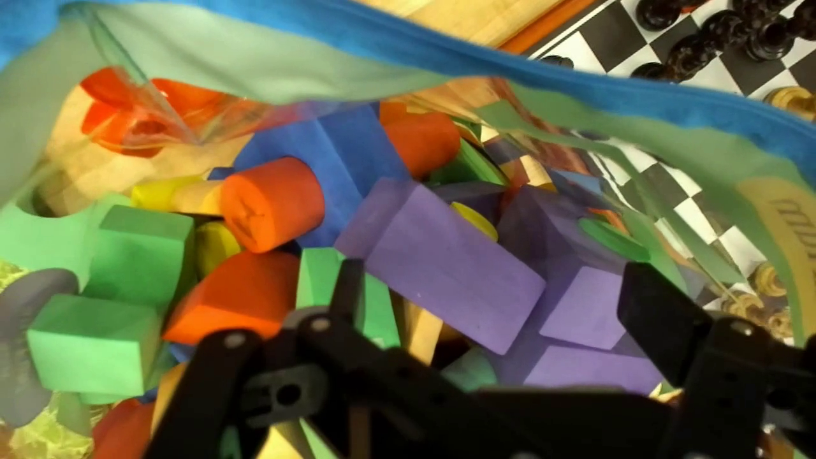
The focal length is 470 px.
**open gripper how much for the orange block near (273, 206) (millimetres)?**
Around 46 mm

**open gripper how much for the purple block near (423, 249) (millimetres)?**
Around 36 mm

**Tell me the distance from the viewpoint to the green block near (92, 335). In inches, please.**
Around 6.7 in

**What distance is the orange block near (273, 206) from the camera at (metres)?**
Around 0.198 m

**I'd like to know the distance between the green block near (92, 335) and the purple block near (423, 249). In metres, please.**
Around 0.124 m

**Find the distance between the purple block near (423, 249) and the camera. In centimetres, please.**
Around 17.3 cm

